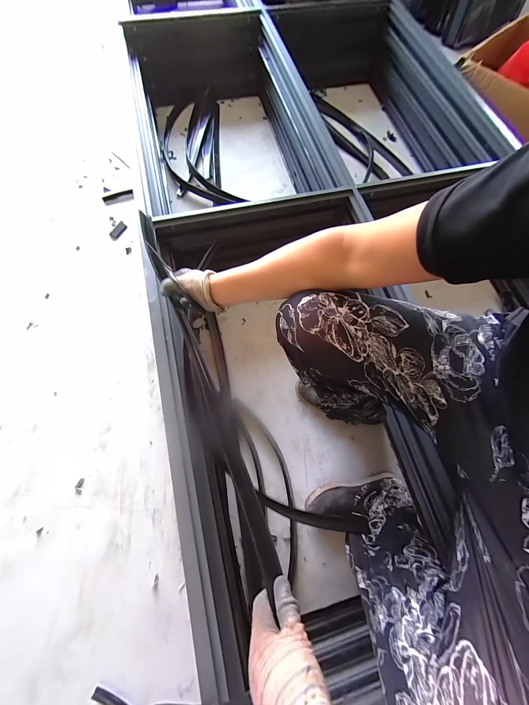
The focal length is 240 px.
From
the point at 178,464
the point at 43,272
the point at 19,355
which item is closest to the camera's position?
the point at 178,464

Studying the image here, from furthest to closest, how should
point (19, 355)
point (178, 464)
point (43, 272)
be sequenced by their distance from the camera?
1. point (43, 272)
2. point (19, 355)
3. point (178, 464)

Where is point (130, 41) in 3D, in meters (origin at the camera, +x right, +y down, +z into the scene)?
(-0.558, -1.296, 0.992)

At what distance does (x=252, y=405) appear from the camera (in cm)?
68.9

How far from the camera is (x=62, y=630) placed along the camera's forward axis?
1.718 ft

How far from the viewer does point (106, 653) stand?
518 mm

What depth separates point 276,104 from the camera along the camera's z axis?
39.97 inches

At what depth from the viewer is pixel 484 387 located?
13.66 inches

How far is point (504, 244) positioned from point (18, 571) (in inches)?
40.69

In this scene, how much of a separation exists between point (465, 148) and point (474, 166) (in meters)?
0.33

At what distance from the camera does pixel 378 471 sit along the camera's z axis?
0.65 meters

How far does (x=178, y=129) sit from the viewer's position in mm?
1101

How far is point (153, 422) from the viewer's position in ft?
2.25

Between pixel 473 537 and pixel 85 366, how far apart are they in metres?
0.92

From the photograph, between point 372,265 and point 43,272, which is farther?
point 43,272

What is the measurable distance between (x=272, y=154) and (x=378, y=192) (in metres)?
0.62

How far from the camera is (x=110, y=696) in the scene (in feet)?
1.62

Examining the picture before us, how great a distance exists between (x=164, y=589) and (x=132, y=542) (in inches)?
5.23

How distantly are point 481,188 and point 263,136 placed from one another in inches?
50.27

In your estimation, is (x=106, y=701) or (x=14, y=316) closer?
(x=106, y=701)

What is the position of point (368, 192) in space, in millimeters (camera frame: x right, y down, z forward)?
(306, -469, 699)

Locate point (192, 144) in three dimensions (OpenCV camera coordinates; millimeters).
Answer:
(-323, -936, 1069)

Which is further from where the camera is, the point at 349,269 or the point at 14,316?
the point at 14,316
